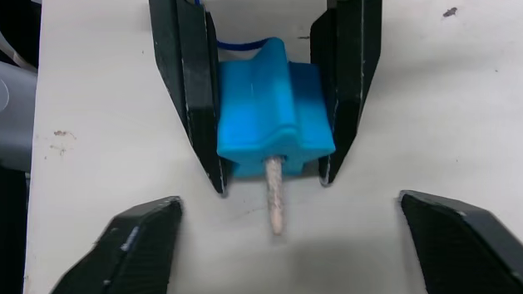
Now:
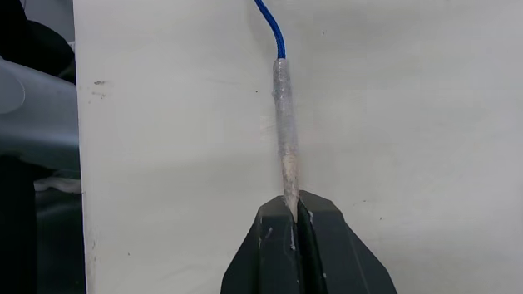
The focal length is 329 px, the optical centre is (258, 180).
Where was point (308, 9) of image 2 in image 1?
hidden
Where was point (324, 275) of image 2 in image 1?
on the gripper
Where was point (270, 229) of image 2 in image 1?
on the gripper
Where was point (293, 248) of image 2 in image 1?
on the gripper
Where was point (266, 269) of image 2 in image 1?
on the gripper
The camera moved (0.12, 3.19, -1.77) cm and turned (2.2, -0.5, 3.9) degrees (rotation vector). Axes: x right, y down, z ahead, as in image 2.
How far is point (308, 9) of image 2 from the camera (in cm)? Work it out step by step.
Match in image 1: hidden, so can't triangulate
Depth by eye ≈ 13.3 cm
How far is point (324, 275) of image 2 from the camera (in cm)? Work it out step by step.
Match in image 1: it moves with the camera, so can't triangulate
Depth by eye ≈ 6.3 cm
